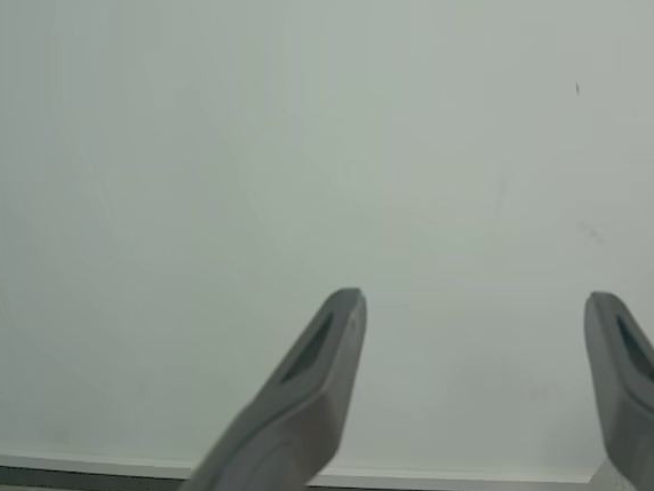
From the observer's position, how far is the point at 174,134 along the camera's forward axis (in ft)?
2.362

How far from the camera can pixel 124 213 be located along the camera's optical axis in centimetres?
78.0

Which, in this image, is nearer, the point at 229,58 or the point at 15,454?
the point at 229,58

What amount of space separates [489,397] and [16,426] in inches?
28.96

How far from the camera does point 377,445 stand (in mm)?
783

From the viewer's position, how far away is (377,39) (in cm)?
60.2

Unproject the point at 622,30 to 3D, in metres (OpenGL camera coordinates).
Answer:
(0.287, 0.218, -0.510)

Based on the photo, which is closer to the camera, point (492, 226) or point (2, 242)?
point (492, 226)

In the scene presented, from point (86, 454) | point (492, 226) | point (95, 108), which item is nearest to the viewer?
point (492, 226)

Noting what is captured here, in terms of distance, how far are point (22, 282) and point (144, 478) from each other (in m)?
0.335

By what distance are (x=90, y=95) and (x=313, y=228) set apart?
0.966ft

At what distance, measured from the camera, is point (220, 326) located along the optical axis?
0.794 meters

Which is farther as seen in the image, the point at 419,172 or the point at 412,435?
the point at 412,435

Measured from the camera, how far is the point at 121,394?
89.0cm

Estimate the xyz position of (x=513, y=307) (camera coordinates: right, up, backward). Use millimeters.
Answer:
(220, -75, -647)

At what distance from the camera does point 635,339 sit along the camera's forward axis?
8.4 cm

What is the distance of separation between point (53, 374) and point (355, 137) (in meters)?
0.586

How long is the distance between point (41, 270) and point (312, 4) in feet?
1.694

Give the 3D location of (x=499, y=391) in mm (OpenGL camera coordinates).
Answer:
(217, -191, -692)

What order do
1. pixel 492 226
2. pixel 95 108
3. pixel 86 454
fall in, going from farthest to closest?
pixel 86 454 > pixel 95 108 > pixel 492 226

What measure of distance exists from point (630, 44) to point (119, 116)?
1.899 ft

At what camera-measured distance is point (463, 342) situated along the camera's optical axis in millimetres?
685

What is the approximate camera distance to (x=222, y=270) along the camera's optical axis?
764 mm
